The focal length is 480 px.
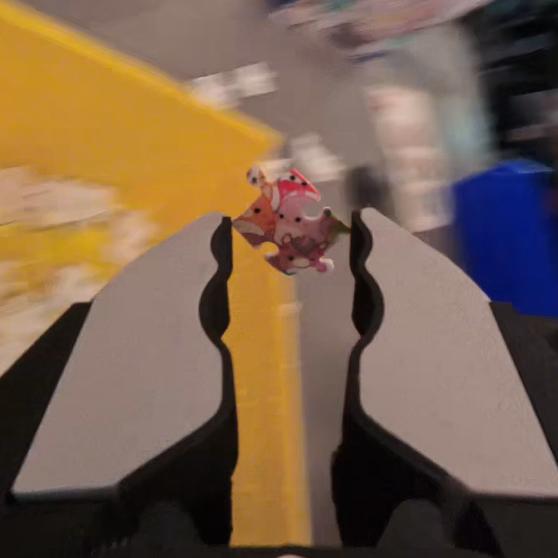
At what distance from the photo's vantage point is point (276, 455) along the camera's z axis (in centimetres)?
24.4

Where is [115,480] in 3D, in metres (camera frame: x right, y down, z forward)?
(-0.021, 0.026, 0.065)

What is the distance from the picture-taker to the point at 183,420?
0.07 metres

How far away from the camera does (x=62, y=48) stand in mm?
186

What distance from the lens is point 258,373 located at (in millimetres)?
256

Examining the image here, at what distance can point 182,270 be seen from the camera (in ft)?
0.34

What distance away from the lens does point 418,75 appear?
30.38 inches

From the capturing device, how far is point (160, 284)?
0.10 metres

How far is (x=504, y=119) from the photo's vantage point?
232.2 centimetres

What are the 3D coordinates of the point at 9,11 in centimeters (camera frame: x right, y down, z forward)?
(-9.5, -9.5, 16.9)

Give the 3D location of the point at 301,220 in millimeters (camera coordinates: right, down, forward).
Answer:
(7, -18, 142)

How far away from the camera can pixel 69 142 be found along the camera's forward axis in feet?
0.81
